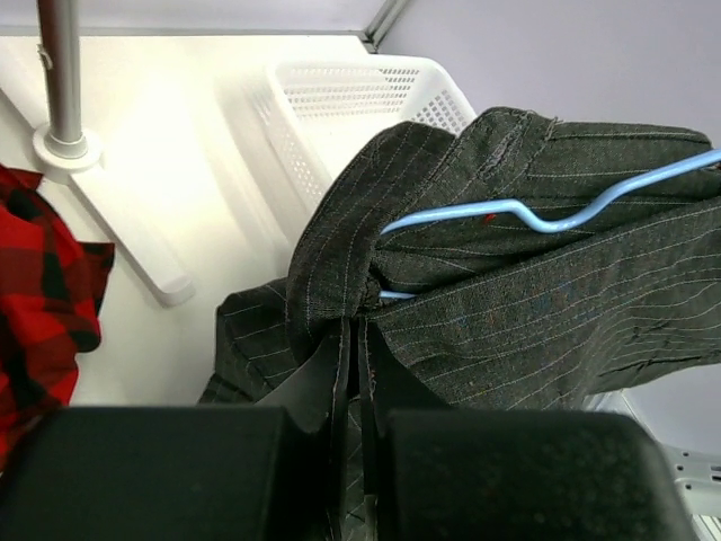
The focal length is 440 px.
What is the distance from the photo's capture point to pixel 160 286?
41.8 centimetres

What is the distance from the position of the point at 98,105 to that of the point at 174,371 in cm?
31.0

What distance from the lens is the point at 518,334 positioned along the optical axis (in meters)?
0.165

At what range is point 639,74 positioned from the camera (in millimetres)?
608

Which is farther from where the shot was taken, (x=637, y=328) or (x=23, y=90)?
(x=23, y=90)

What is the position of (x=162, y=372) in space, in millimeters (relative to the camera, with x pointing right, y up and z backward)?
(-186, -91, -406)

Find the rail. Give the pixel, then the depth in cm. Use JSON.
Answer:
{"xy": [59, 79], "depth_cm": 33.7}

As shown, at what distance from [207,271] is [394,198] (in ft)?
1.250

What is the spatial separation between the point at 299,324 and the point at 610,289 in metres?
0.118

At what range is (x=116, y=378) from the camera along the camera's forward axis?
0.385 m

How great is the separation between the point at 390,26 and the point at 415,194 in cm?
84.8

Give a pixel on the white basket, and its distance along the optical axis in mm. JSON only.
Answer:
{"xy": [372, 96], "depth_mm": 679}

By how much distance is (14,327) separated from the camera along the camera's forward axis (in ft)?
1.026

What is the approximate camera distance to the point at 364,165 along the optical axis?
145 mm

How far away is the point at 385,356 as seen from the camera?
0.108m

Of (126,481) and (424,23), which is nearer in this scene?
(126,481)

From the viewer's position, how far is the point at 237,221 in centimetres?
51.5

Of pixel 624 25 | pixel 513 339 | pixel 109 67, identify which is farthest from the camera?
pixel 624 25

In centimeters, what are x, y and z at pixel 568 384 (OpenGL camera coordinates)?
(9.2, -4.9, -19.4)
